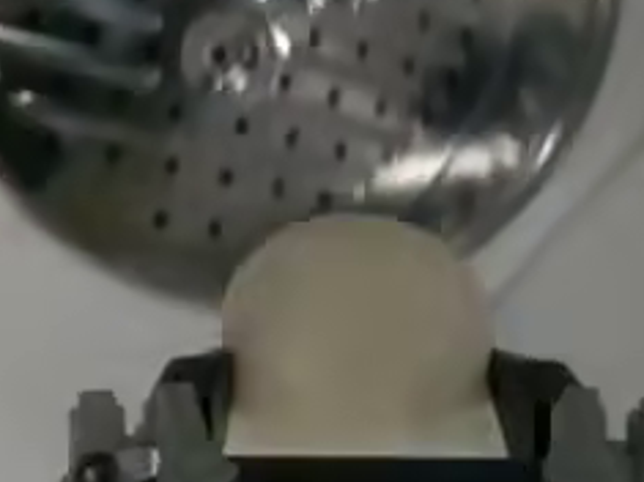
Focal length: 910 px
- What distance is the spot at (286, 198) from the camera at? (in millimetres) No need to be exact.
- About 404 millimetres.
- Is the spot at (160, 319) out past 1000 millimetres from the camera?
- No.
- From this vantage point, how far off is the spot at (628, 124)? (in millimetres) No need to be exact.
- About 671 millimetres.
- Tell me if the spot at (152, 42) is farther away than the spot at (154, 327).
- No.
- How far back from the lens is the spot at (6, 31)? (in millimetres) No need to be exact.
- About 347 millimetres.
